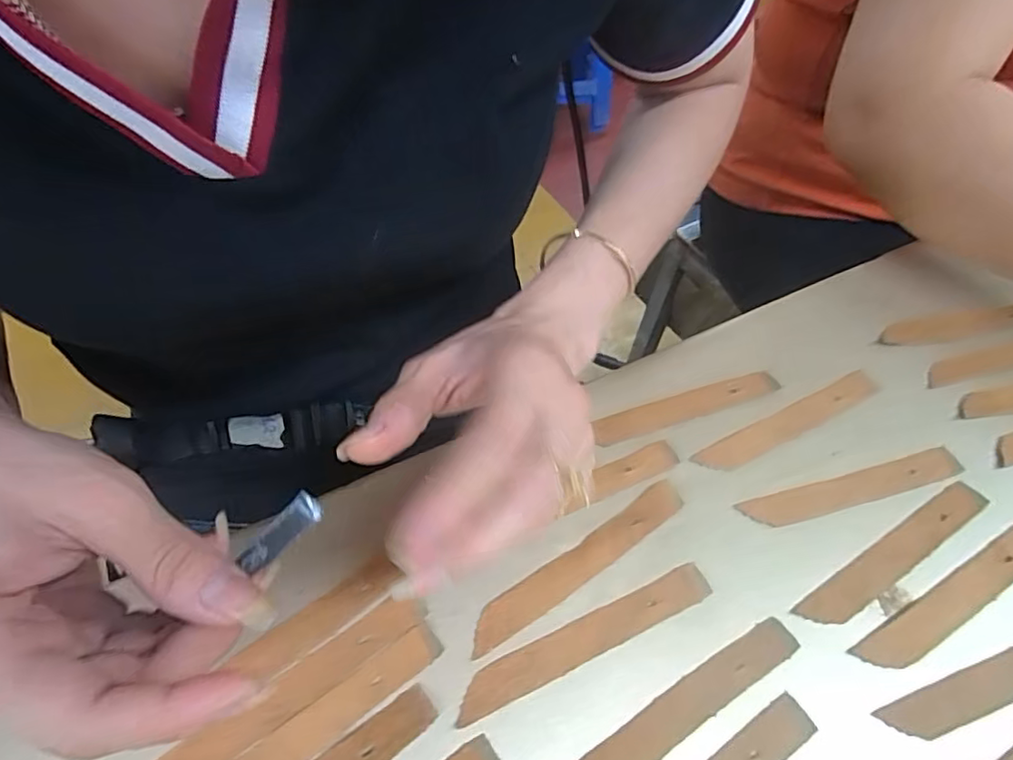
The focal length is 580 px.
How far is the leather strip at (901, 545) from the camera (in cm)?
28.3
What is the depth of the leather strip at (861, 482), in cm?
30.3
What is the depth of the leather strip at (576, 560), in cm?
27.7
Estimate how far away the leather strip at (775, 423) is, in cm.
32.5
